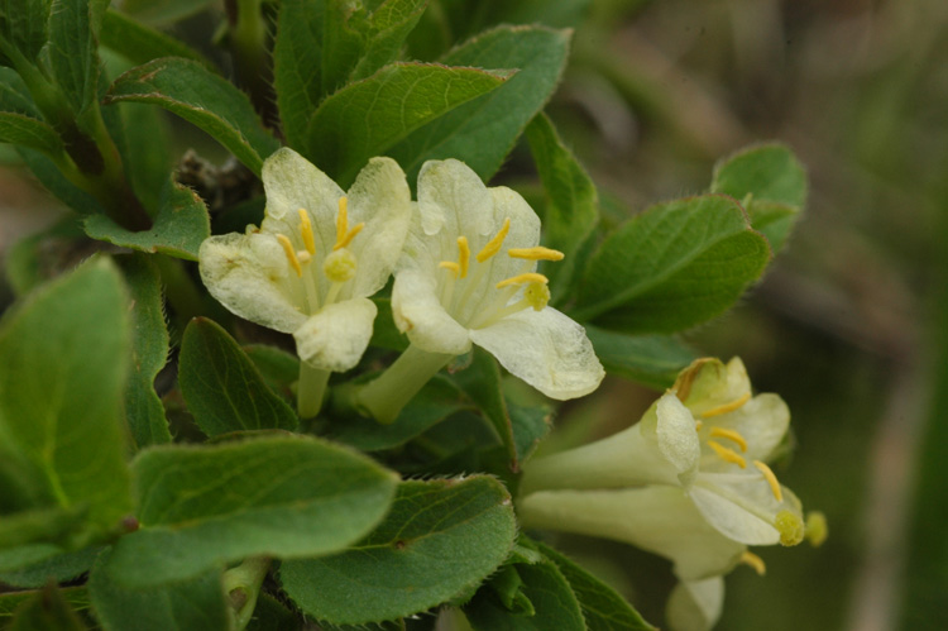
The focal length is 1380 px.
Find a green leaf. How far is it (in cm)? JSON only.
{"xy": [245, 505], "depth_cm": 6.7}
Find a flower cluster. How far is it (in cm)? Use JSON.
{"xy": [427, 263], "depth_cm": 8.3}
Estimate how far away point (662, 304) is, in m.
0.098
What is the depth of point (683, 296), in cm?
9.6
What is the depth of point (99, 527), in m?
0.068
